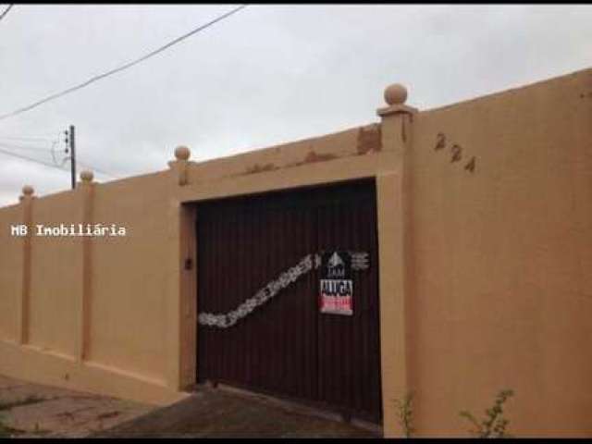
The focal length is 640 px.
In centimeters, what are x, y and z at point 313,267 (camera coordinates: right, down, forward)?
(17, 45, 639)

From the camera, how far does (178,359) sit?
25.4 ft

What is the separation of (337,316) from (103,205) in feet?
17.5

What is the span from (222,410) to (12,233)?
8.46 metres

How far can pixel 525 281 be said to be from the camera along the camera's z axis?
178 inches

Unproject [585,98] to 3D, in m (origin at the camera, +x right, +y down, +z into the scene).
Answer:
(1.93, -0.82, 4.29)

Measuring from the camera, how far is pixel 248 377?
7113 millimetres

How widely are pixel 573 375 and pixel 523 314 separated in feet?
1.71

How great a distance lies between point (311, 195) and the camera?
646 cm

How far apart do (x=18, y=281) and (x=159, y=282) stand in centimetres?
567

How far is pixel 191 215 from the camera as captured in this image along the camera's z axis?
8031mm

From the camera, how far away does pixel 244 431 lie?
589 centimetres

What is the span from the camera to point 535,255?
4480 millimetres

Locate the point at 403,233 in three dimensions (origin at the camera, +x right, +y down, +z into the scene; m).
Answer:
(0.88, 0.09, 5.25)

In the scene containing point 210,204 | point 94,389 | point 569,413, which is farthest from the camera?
point 94,389

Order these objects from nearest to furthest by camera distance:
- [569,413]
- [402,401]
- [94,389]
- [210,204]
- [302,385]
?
[569,413], [402,401], [302,385], [210,204], [94,389]

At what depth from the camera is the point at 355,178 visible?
5762 mm

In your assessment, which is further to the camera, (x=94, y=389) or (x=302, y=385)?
(x=94, y=389)

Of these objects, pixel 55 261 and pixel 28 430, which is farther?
pixel 55 261

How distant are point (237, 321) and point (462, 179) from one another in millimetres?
3367

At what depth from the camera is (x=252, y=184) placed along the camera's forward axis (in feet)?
22.6

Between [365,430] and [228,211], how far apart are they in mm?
3058

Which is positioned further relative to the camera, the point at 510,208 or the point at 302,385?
the point at 302,385
